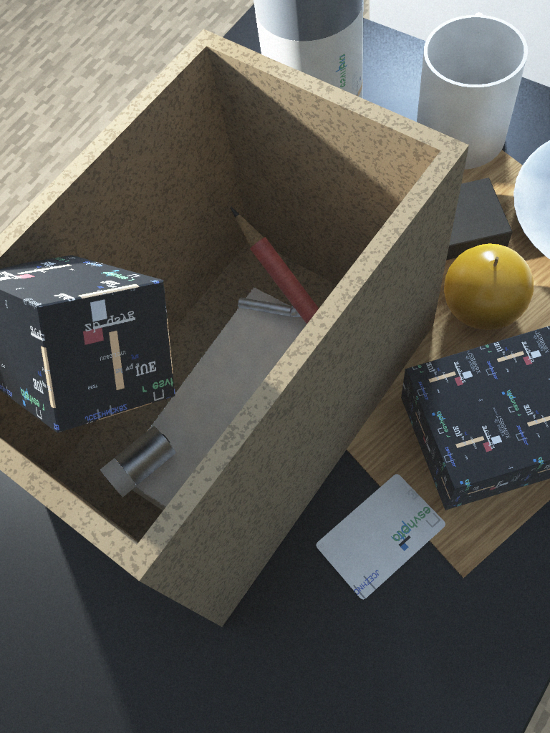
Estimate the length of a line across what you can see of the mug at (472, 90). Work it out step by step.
Real size ≈ 8.4 cm
Endpoints: (421, 77), (514, 102)
Size in pixels = sqrt((514 - 421)^2 + (102 - 77)^2) = 96 px
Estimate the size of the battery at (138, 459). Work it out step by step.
Real size ≈ 5.0 cm
Endpoints: (111, 483), (166, 437)
Size in pixels = sqrt((166 - 111)^2 + (483 - 437)^2) = 72 px
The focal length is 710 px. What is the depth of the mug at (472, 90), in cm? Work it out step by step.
Distance from the camera = focal length * real size / size in pixels = 710 * 8.4 / 96 = 62.1 cm
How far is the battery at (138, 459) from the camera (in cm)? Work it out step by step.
Distance from the camera = focal length * real size / size in pixels = 710 * 5.0 / 72 = 49.3 cm
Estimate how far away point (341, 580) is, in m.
0.530
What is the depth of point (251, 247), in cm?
54.6
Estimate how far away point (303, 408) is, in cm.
40.5
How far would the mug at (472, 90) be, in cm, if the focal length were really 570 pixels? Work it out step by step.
Distance from the camera = focal length * real size / size in pixels = 570 * 8.4 / 96 = 49.9 cm
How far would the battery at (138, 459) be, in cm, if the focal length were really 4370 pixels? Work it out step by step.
Distance from the camera = focal length * real size / size in pixels = 4370 * 5.0 / 72 = 303.5 cm
